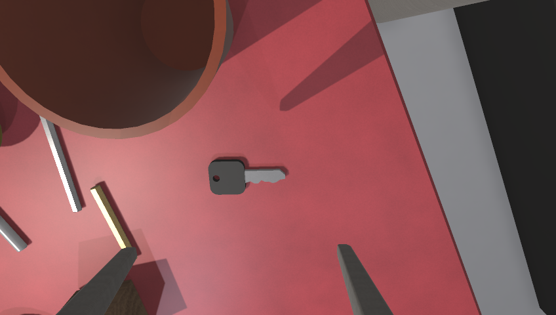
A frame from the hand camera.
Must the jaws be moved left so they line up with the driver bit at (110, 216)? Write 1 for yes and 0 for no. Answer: 1
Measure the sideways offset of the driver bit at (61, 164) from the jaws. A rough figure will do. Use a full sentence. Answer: Seen from the wrist camera, the driver bit at (61, 164) is offset from the fingertips by 0.11 m left.
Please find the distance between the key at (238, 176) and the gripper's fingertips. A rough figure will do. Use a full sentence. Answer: Measured from the fingertips, the key at (238, 176) is 0.07 m away.
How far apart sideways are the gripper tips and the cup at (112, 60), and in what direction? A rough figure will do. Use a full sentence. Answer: Taken left-right from the claw, the cup at (112, 60) is located 0.05 m left.
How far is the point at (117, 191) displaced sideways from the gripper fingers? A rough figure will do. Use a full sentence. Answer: Centering the tool tip on the point at (117, 191) calls for a sideways translation of 0.08 m left.
